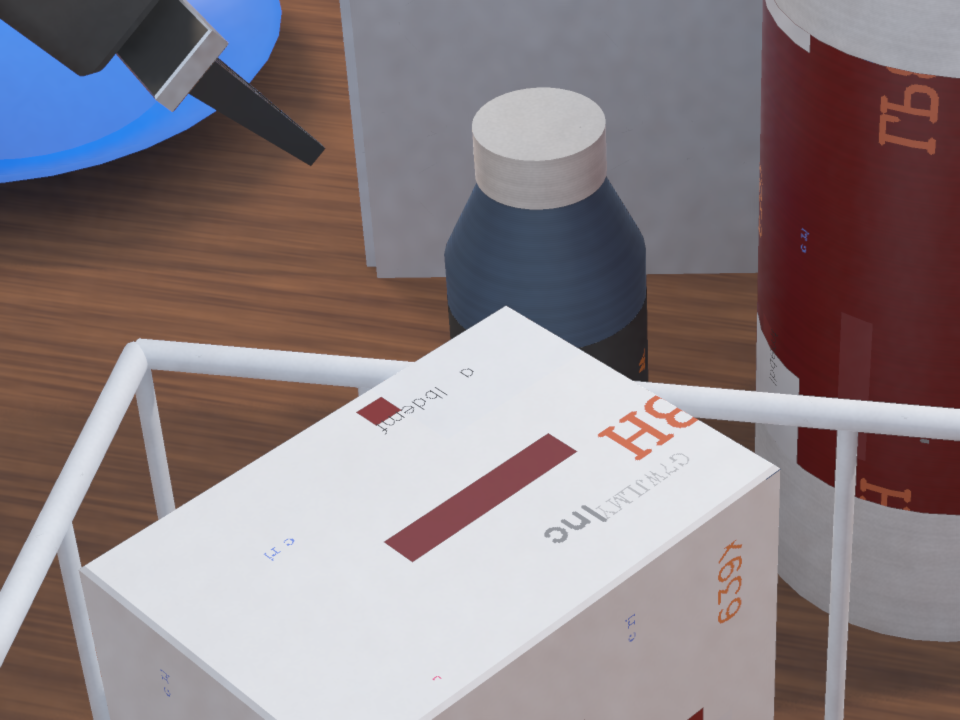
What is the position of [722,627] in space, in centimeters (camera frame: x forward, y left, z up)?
(41.4, -4.0, -4.5)

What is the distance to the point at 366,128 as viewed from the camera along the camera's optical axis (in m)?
0.678

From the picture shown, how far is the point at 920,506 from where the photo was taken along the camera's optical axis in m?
0.559

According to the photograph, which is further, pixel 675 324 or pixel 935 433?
pixel 675 324

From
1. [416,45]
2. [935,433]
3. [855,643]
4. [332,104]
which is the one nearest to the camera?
[935,433]

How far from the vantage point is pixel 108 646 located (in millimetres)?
401

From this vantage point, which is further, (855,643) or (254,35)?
(254,35)

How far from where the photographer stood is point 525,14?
0.653 m

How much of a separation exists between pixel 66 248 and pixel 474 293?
203 mm

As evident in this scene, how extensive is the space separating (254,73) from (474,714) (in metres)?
0.420

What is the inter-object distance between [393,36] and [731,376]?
128mm

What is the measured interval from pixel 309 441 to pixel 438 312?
281 millimetres

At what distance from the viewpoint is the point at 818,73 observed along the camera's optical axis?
1.664 ft

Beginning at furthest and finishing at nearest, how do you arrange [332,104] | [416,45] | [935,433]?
[332,104], [416,45], [935,433]

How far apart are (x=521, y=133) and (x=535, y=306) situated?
0.039 m

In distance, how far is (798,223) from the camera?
53.6 cm

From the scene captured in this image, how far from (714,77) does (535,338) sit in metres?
0.244

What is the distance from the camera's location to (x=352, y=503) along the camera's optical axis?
40.3 cm

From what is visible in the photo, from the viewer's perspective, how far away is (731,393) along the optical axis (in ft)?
1.529

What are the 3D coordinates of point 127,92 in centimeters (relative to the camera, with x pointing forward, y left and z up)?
(78.8, 11.2, 8.5)

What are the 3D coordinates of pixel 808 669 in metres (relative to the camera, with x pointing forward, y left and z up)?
(0.579, -0.077, -0.072)

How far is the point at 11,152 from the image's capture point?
764mm

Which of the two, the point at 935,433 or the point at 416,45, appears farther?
the point at 416,45
